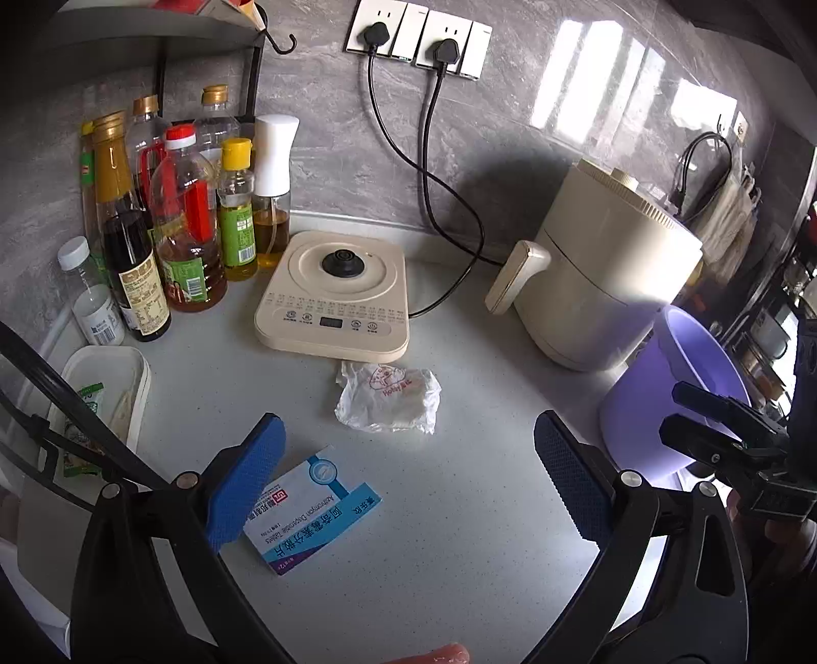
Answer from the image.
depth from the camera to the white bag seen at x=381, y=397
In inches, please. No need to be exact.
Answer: 12
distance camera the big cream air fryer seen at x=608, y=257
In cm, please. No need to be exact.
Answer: 30
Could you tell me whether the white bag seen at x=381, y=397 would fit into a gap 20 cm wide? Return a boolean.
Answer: true
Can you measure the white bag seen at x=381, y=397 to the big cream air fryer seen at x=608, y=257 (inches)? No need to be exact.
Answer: 12
